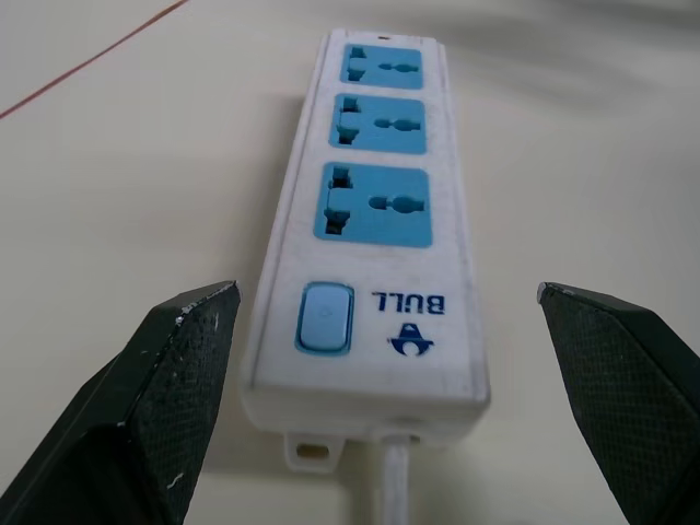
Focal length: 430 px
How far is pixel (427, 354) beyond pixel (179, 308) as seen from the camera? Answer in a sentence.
Pixel (427, 354) sits deeper in the scene than pixel (179, 308), by 22 mm.
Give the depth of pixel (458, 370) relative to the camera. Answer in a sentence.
The distance between the lens and pixel (458, 370) is 94 mm.
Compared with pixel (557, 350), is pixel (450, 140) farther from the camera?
Yes.
